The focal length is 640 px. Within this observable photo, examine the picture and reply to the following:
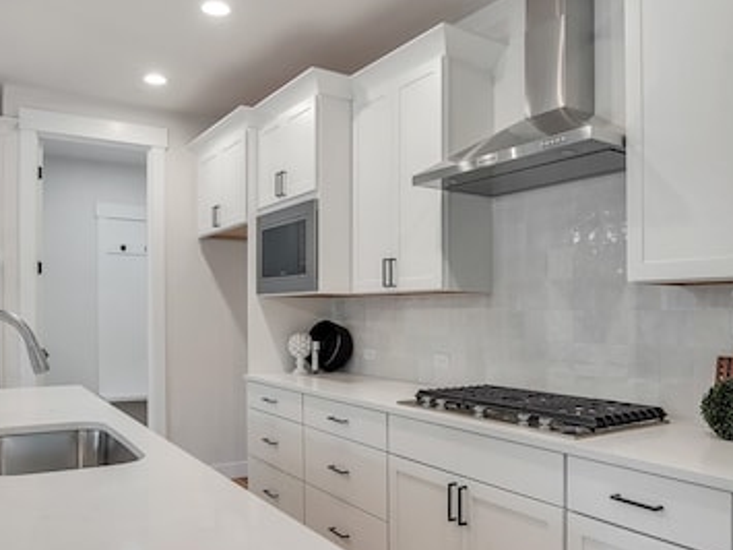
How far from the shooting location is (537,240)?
8.73ft

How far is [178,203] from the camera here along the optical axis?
466cm

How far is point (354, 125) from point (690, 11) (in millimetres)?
1759

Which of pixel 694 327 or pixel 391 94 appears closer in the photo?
pixel 694 327

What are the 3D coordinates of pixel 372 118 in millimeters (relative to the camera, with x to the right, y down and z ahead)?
(30, -754, 3181)

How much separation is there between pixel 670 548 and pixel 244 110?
10.6 feet

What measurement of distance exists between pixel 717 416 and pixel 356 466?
4.67ft

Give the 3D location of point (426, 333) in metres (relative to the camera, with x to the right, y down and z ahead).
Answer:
(0.31, 0.31, 3.30)

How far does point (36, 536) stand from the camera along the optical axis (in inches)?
38.2

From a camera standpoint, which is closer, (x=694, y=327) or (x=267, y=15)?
(x=694, y=327)

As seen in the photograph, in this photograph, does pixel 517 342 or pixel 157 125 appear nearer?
pixel 517 342

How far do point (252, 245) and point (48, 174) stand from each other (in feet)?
9.31

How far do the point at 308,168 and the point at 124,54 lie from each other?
49.9 inches

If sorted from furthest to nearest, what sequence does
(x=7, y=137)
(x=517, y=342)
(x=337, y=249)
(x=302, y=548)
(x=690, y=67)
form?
(x=7, y=137)
(x=337, y=249)
(x=517, y=342)
(x=690, y=67)
(x=302, y=548)

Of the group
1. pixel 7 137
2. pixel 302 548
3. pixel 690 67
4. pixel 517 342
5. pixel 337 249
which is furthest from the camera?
pixel 7 137

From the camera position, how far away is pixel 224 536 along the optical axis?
0.96 meters

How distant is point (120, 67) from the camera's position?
149 inches

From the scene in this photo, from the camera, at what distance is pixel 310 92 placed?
10.8ft

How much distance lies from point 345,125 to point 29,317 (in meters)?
2.40

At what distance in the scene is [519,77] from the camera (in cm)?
278

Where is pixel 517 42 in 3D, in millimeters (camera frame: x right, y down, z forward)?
(641, -981, 2797)

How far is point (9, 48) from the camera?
3528 millimetres

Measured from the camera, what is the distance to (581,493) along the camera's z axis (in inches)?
67.9
